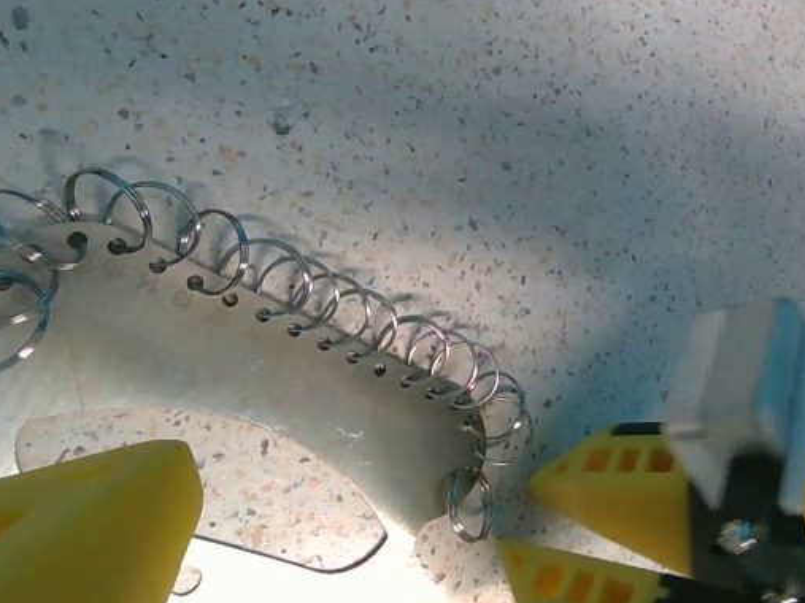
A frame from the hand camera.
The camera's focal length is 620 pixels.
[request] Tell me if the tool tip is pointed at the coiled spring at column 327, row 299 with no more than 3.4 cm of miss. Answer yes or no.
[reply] No.
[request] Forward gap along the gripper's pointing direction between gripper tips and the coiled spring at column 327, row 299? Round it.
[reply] Around 9 cm.
